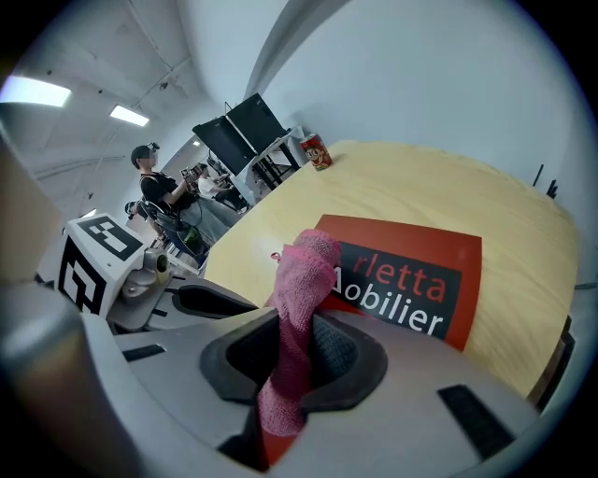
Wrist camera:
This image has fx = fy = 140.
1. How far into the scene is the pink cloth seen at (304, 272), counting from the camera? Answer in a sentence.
The camera is separated from the pink cloth seen at (304, 272) by 3.8 inches.
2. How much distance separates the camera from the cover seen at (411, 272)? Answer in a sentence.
The scene depth at the cover seen at (411, 272) is 3.5 inches.
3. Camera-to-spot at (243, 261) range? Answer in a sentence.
Along the camera's viewing axis, the spot at (243, 261) is 11.4 inches out.
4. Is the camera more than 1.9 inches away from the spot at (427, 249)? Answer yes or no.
Yes.
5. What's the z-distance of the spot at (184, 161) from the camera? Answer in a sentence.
The scene depth at the spot at (184, 161) is 129.6 inches.
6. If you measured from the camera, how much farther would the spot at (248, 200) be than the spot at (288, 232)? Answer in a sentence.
The range offset of the spot at (248, 200) beyond the spot at (288, 232) is 56.8 inches.
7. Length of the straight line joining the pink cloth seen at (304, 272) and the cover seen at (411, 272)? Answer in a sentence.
As the crow flies, the pink cloth seen at (304, 272) to the cover seen at (411, 272) is 3.3 inches.
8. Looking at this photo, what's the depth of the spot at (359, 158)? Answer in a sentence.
In this image, the depth of the spot at (359, 158) is roughly 11.5 inches.
